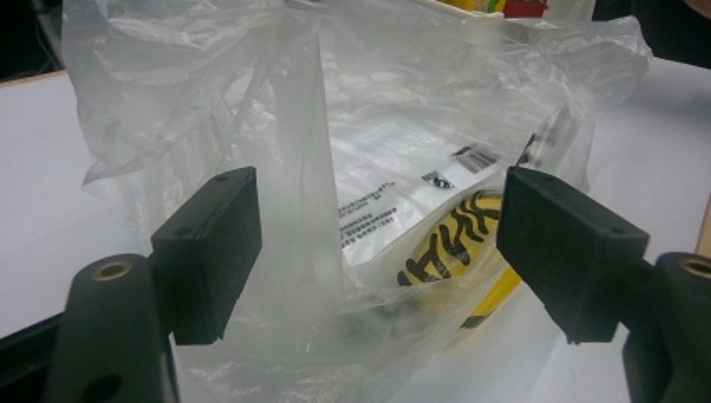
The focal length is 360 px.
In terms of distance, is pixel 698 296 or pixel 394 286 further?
pixel 394 286

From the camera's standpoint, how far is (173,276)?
0.07 m

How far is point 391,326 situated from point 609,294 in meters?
0.09

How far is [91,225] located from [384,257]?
0.611 ft

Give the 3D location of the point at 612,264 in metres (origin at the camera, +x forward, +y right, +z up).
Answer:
(0.072, 0.052, -0.013)

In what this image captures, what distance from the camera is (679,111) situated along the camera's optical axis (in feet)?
1.38

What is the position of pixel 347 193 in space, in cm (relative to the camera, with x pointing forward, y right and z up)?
(25.9, -0.4, 0.5)

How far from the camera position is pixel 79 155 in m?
0.27

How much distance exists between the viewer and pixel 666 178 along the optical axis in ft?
1.03

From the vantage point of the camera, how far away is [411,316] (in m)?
0.15

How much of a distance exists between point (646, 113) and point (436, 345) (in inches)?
16.51

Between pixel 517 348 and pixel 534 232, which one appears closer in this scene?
pixel 534 232

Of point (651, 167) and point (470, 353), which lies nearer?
point (470, 353)

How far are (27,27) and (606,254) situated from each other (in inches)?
71.18

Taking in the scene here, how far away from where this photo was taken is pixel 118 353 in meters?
0.05

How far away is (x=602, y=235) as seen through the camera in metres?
0.07

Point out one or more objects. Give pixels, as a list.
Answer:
- bag [319,209]

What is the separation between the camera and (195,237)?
68 millimetres
